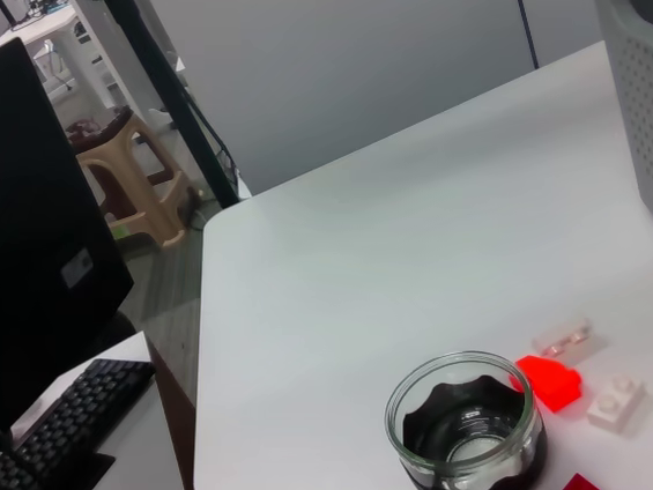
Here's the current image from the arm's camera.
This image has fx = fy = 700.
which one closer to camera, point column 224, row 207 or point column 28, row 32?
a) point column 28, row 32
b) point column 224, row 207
b
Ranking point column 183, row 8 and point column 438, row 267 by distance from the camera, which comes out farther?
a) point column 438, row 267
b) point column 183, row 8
b
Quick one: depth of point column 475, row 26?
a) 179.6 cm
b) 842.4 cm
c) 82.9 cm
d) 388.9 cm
c
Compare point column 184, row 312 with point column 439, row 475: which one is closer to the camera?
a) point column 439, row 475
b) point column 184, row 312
a
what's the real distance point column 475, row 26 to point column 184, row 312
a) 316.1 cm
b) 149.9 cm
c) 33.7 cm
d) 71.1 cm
b
